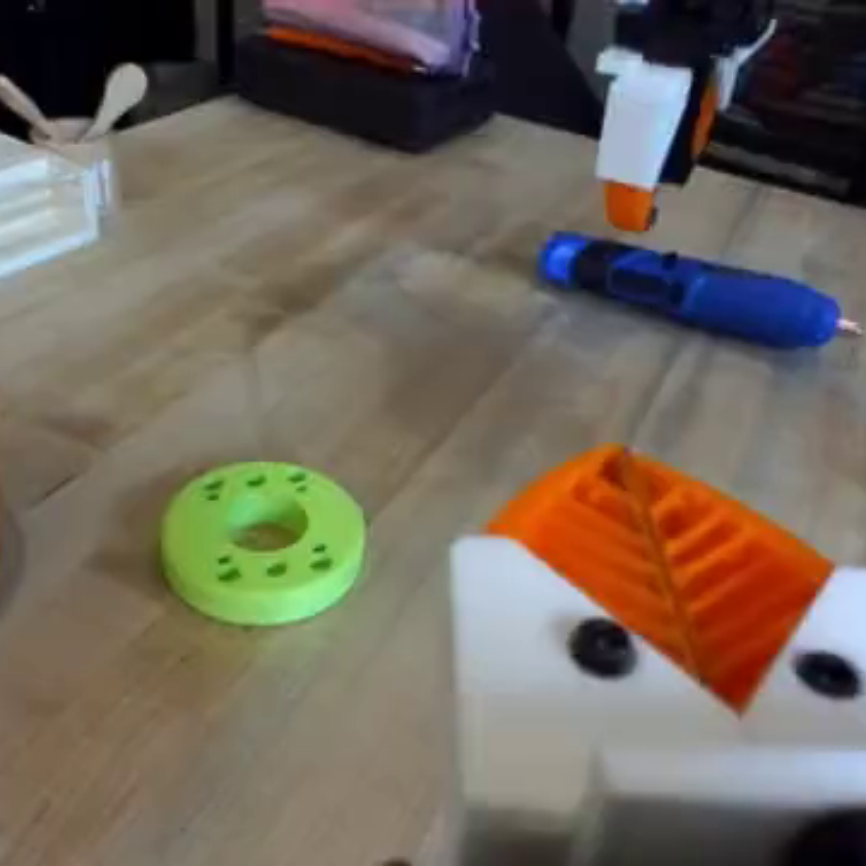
When you look at this picture and think about how far things are from the camera, which would you say is nearer, the blue screwdriver or the lime-green disc?
=> lime-green disc
Would you mind estimating how wide the blue screwdriver is in millimeters? Leave out the unit.
=> 46
How long do you think the blue screwdriver is in millimeters? Leave out the unit.
=> 212
